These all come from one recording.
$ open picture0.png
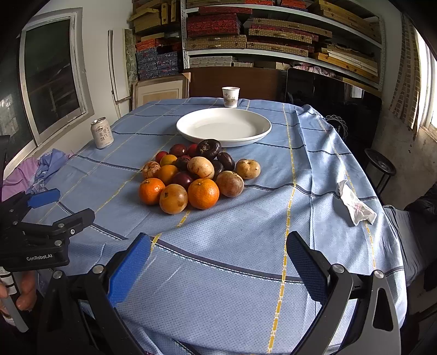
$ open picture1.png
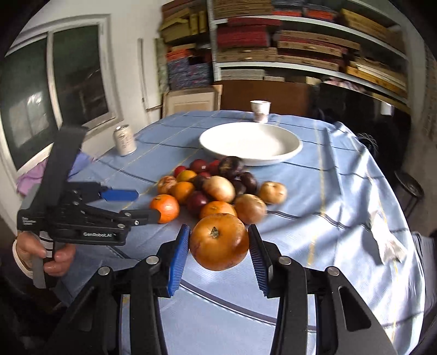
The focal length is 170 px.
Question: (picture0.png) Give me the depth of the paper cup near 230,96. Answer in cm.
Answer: Around 60.6 cm

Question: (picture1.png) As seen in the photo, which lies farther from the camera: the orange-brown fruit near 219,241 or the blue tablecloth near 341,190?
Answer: The blue tablecloth

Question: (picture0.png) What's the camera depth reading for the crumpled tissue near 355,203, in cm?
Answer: Around 23.2 cm

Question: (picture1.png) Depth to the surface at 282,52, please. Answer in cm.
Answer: Around 99.6 cm

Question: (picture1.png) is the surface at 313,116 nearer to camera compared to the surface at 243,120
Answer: No

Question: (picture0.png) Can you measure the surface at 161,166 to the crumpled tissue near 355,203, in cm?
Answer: Around 37.2 cm

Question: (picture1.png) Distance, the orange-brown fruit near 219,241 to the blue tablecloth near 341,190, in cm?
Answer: Around 26.5 cm

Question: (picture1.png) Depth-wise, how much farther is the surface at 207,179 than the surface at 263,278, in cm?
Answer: Around 17.4 cm

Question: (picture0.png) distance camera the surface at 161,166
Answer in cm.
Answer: Around 30.7 cm

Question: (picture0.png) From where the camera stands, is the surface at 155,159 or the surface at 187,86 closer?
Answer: The surface at 155,159

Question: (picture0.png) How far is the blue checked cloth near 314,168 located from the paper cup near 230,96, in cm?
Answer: Around 45.8 cm

